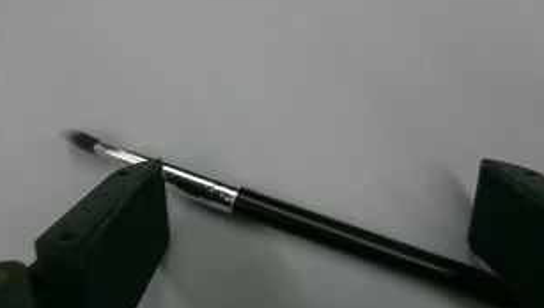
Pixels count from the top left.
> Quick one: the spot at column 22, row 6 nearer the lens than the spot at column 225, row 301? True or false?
False
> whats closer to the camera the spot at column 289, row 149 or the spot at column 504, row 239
The spot at column 504, row 239
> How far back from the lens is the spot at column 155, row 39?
126 millimetres
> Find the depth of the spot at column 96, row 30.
128 millimetres
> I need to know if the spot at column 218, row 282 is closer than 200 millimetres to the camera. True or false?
True
